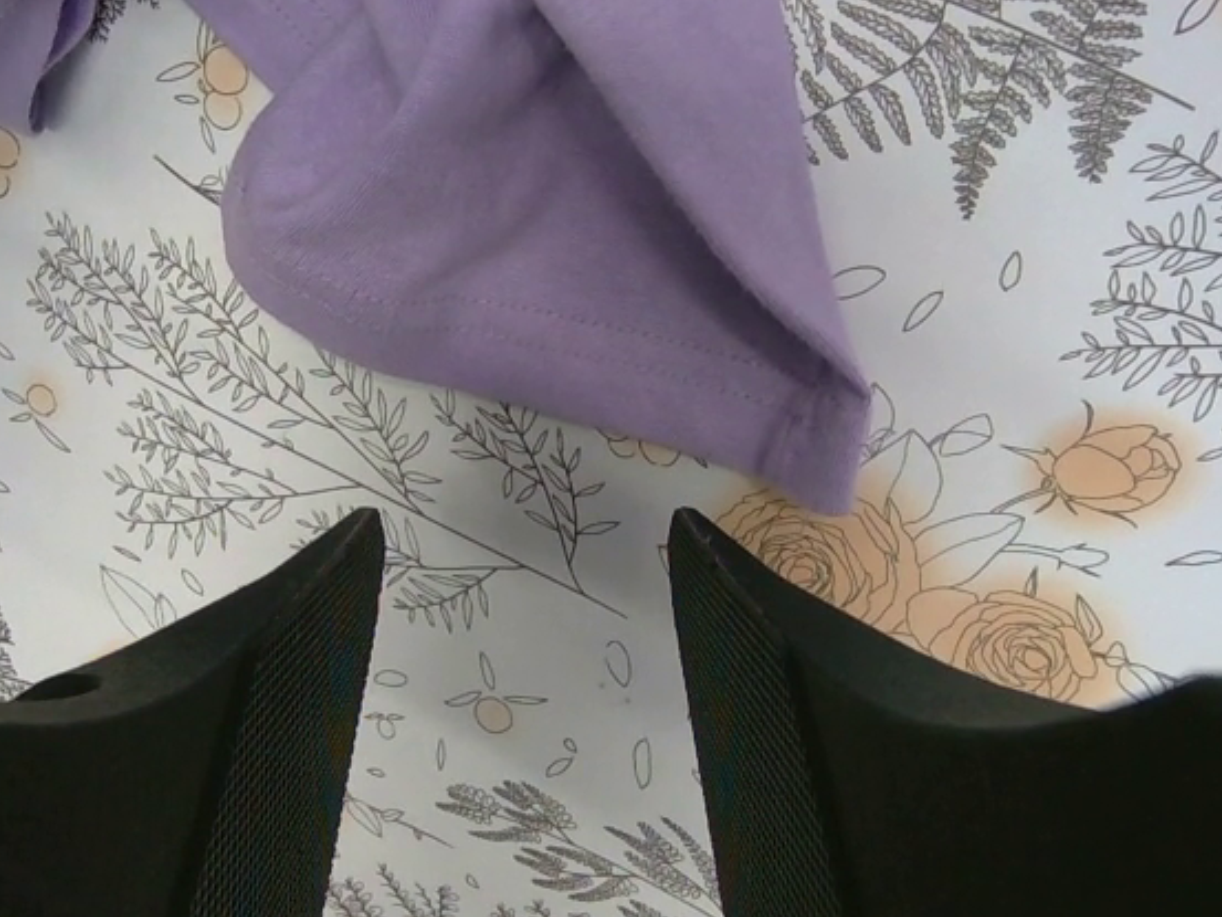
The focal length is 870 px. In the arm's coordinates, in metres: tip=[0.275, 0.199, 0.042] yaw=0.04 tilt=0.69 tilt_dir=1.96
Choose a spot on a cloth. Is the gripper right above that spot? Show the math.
Cloth: pixel (518, 184)
Going straight down, the gripper lands at: (565, 476)
Error right in the image ≈ -0.007 m
Error up in the image ≈ 0.057 m
Image right, in the arm's axes = (cos(yaw), sin(yaw)) = (cos(0.04), sin(0.04)) = (0.999, 0.040)
Image up, in the arm's axes = (-sin(yaw), cos(yaw)) = (-0.040, 0.999)
Move = error right · image right + error up · image up = -0.007 · (0.999, 0.040) + 0.057 · (-0.040, 0.999) = (-0.009, 0.057) m
New position = tip + move = (0.275, 0.199) + (-0.009, 0.057) = (0.266, 0.256) m
Distance to move = √((-0.009)² + 0.057²) = 0.058 m
Lined up (within 0.02 m)? 0.058 ≥ 0.02, so no
